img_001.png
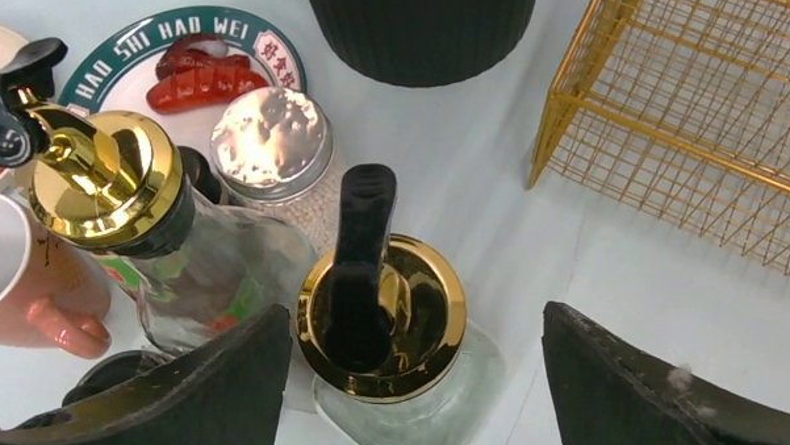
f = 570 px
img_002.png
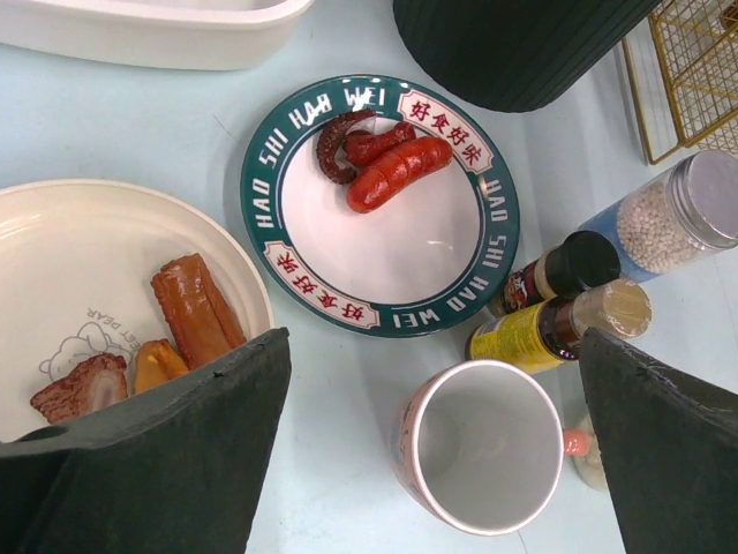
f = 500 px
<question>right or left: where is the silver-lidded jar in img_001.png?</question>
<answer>left</answer>
